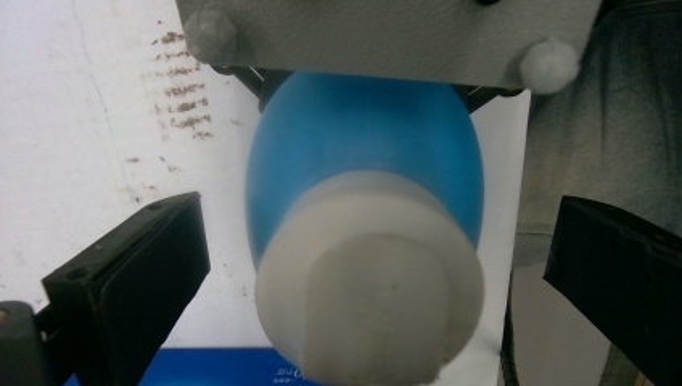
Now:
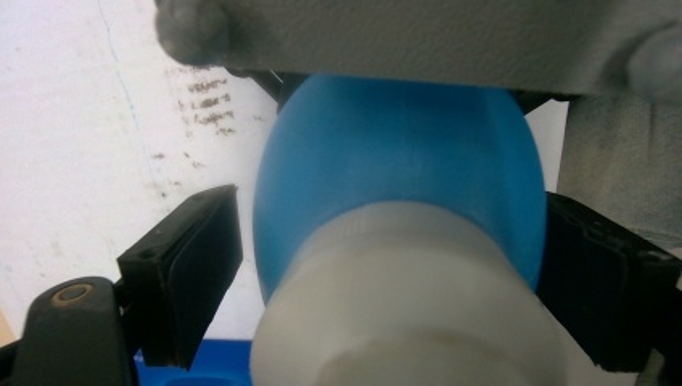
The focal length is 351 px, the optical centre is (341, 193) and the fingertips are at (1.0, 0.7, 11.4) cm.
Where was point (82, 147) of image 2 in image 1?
[51, 151]
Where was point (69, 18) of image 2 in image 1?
[41, 19]
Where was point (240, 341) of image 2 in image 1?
[214, 348]
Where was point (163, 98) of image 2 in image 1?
[138, 102]
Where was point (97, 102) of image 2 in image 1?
[68, 104]
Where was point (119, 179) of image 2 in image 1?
[91, 184]
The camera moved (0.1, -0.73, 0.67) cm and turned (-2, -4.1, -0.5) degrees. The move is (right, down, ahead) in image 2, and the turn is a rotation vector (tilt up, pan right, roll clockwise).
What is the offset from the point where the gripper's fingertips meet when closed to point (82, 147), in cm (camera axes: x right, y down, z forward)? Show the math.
Match in image 1: (51, 151)
Lens distortion: small
With the camera's turn undone = (51, 151) rotated by (2, 4.1, 0.5) degrees = (90, 139)
Disparity in x = 90 − 82 = 8 px, too small to triangulate
Depth ≈ 26.9 cm
Right of the camera ≈ -20.1 cm
Down from the camera ≈ -3.6 cm
Offset = (right, down, depth) − fingertips = (-20.1, -3.6, 26.9) − (1.0, 0.7, 11.4) = (-21.1, -4.3, 15.5) cm
Between the fingers? no
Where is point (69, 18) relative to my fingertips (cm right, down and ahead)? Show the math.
Match in image 1: (41, 19)
Lens distortion: small, but the point shifts too little to triangulate reliably
Depth ≈ 23.5 cm
Right of the camera ≈ -18.4 cm
Down from the camera ≈ -11.9 cm
Offset = (right, down, depth) − fingertips = (-18.4, -11.9, 23.5) − (1.0, 0.7, 11.4) = (-19.4, -12.6, 12.1) cm
Between the fingers? no
